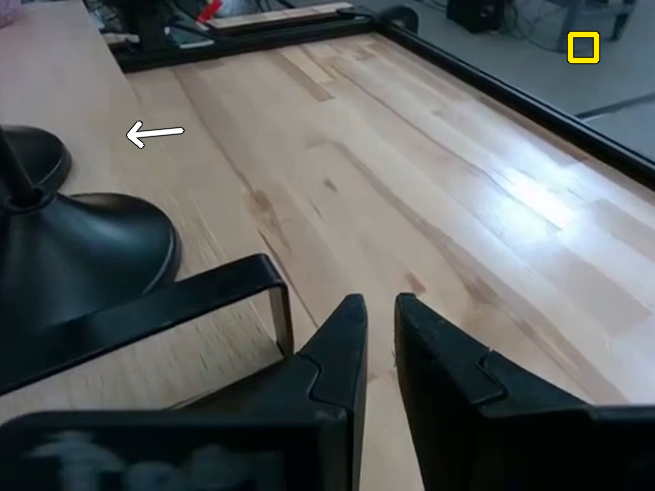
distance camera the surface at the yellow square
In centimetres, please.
about 303.8 cm

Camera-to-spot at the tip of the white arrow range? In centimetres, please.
about 20.9 cm

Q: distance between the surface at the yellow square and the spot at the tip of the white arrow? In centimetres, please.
about 366.8 cm

